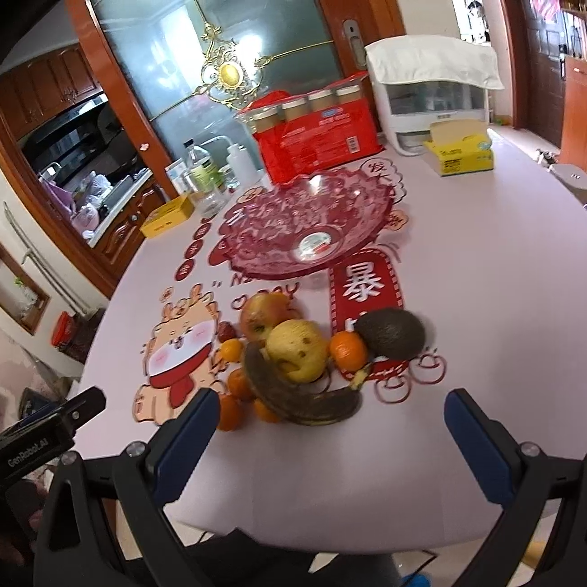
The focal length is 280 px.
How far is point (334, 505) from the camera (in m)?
0.228
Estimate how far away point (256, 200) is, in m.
0.477
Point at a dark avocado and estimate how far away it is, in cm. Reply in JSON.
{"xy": [393, 333], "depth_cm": 27.2}
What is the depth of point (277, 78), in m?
0.552
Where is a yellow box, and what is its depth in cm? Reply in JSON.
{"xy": [460, 145], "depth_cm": 45.0}
